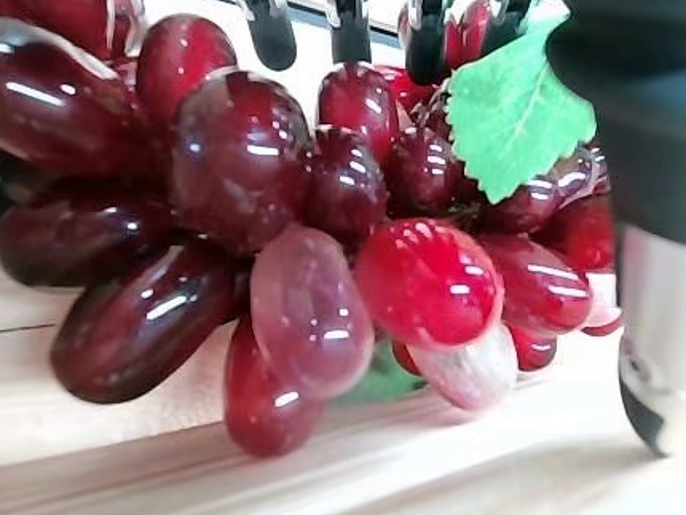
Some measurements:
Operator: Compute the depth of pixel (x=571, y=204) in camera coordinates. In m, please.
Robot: 0.113 m.
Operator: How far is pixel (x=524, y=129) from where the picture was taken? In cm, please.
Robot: 9.2 cm.
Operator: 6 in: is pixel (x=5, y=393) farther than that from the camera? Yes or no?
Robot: No.
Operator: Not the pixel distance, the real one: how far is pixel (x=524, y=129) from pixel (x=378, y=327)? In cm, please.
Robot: 4.7 cm.
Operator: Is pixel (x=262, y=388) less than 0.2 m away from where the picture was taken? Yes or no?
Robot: Yes.
